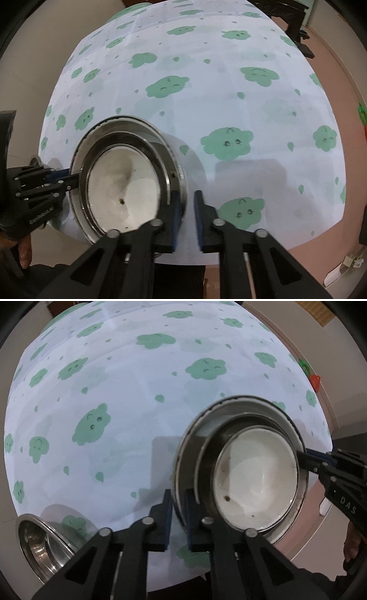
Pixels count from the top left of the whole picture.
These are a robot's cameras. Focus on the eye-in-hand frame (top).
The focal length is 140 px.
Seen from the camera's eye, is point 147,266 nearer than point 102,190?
Yes

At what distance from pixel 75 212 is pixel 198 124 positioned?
0.678 feet

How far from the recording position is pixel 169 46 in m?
0.22

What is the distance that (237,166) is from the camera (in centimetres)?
16.9

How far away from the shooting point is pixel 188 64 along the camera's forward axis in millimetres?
208

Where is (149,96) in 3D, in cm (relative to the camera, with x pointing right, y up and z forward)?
(-5.8, 10.2, 21.1)

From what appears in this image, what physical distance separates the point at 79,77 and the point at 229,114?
0.43 metres

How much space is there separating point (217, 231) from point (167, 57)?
283 mm

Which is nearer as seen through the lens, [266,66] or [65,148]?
[266,66]

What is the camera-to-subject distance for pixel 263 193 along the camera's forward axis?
0.516 ft

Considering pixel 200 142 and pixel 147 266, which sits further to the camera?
pixel 200 142

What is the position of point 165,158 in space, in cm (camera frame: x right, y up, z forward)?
(-1.7, 0.0, 12.5)

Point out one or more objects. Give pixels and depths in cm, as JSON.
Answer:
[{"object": "white bowl", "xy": [124, 183], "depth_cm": 17.0}]

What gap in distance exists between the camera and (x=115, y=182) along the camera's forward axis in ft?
0.55

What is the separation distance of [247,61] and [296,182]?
21.2 centimetres

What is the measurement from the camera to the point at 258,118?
0.17 metres

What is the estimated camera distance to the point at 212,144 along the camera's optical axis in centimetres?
18.1

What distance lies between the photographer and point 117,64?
24.4 cm
